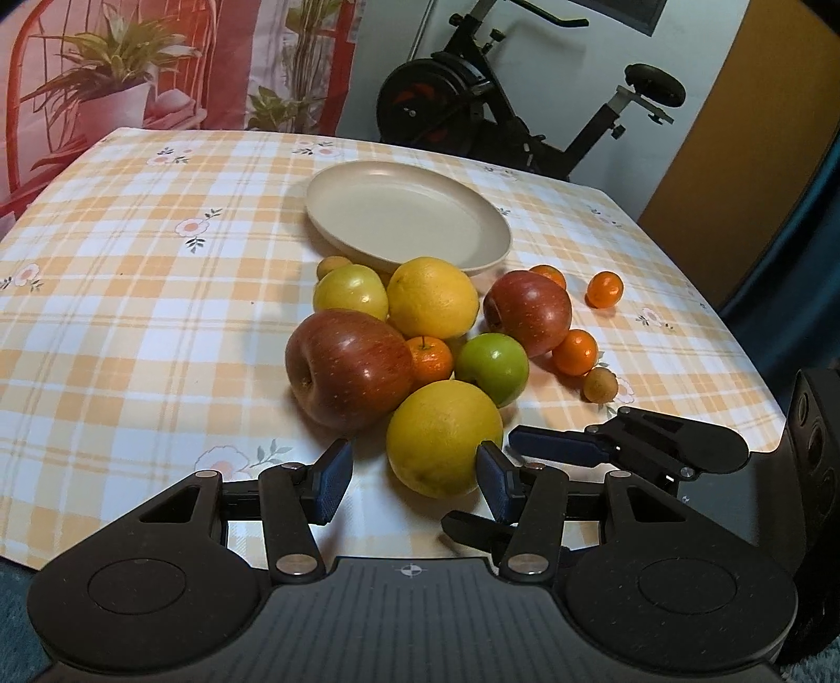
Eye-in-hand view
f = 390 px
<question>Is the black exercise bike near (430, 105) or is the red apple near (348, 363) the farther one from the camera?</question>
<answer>the black exercise bike</answer>
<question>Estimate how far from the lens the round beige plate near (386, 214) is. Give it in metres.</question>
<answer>approx. 0.363m</answer>
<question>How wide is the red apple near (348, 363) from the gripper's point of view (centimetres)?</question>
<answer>approx. 6.2cm</answer>
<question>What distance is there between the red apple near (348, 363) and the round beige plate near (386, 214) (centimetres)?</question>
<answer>approx. 23.4cm</answer>
